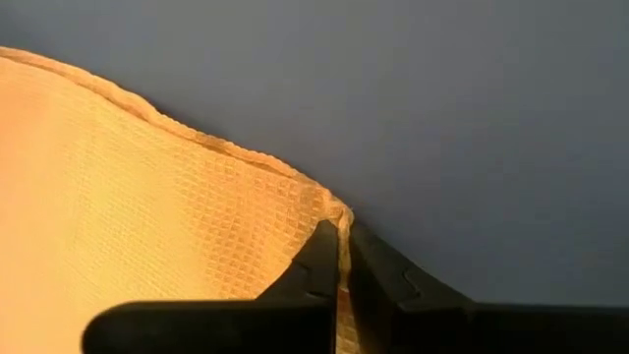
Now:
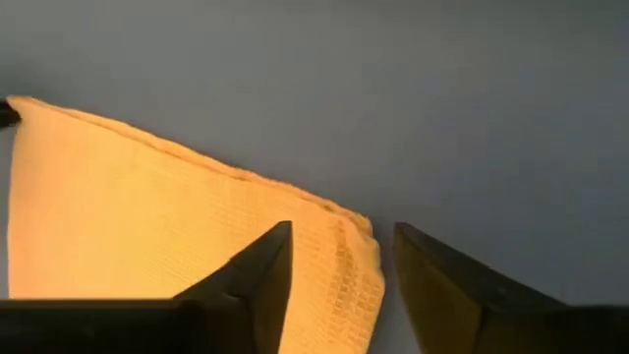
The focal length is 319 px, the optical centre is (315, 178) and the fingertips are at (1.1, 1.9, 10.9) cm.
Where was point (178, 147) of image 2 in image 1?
[143, 105]
